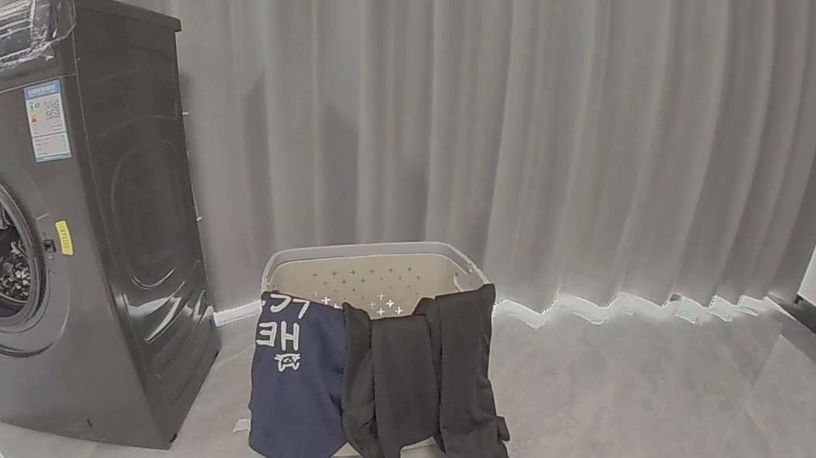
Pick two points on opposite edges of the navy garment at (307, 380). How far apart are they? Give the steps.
Real size ≈ 14.0 cm
Edge pixels: (252, 379), (342, 382)
Size in pixels = √((342 - 252)² + (382 - 379)²) = 90 px
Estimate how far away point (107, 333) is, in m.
0.62
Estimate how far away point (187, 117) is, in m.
0.94
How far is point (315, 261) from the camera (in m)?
0.83
